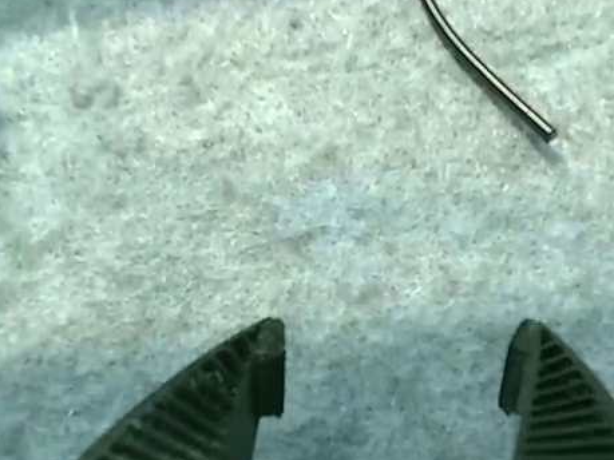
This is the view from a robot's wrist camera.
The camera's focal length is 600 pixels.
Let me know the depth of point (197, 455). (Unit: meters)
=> 0.089 meters
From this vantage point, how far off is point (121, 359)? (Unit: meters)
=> 0.141 meters
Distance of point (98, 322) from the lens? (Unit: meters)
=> 0.143 meters
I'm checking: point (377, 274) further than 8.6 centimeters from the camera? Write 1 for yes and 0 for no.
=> 1
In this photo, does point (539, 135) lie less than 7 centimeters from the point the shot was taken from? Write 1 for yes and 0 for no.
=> 0
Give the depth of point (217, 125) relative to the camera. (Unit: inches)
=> 5.9 inches
